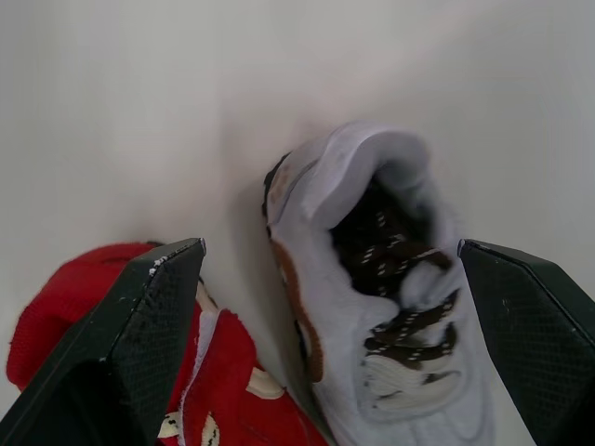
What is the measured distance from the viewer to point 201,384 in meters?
0.101

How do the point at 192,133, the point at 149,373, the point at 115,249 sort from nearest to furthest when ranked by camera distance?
the point at 149,373 < the point at 115,249 < the point at 192,133

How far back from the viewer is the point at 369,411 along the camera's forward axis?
12.9 cm

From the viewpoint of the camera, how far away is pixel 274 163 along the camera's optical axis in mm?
156

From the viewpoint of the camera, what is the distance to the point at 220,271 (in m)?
0.155

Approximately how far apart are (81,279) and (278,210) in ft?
0.212

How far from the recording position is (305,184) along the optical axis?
0.118 meters

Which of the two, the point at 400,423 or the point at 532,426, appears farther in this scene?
the point at 400,423

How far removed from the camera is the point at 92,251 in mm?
107

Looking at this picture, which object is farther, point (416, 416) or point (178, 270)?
point (416, 416)

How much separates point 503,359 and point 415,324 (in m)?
0.041

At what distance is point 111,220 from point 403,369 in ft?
0.406

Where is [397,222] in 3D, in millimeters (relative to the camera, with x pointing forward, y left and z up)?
(125, -33, 0)

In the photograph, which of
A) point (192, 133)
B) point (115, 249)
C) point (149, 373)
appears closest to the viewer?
point (149, 373)

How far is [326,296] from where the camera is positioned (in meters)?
0.121

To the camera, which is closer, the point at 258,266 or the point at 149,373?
the point at 149,373

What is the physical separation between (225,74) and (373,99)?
0.065m

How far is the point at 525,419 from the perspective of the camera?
0.073 metres

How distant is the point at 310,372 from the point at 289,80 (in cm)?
11.8

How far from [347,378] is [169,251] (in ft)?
0.255

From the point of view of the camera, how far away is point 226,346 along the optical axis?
0.361 ft

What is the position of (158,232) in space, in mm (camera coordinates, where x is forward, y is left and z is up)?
(149, 58, -4)

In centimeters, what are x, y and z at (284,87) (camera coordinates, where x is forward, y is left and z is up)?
(15.5, 0.6, 5.8)
